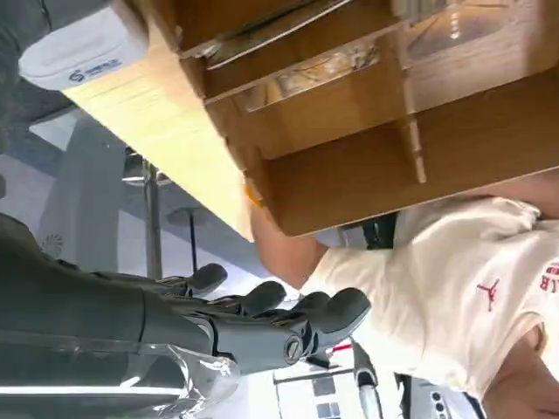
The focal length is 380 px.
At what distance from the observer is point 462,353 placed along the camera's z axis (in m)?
0.691

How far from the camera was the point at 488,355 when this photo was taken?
68.7cm

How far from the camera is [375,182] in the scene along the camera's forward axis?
26.1 cm

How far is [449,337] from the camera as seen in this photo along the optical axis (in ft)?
2.264

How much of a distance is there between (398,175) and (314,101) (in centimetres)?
7.5

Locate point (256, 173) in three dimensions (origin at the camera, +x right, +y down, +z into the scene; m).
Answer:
(-0.016, -0.024, 0.254)

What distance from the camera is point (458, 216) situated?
0.724 metres

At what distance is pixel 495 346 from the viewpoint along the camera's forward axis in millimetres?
688

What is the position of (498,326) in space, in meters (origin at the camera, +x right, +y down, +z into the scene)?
(0.389, 0.209, 0.693)

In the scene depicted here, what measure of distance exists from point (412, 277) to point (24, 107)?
57.05 inches

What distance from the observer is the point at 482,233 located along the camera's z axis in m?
0.717

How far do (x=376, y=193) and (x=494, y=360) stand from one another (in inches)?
23.24

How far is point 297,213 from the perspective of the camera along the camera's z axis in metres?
0.269

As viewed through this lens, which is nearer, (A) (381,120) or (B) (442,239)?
(A) (381,120)

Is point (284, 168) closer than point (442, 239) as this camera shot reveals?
Yes

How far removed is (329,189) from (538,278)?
0.618 m

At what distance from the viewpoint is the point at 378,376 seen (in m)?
1.914

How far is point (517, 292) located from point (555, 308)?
0.246 ft

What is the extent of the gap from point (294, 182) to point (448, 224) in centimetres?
55.1

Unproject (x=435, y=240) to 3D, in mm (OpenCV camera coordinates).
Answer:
(293, 59, 731)
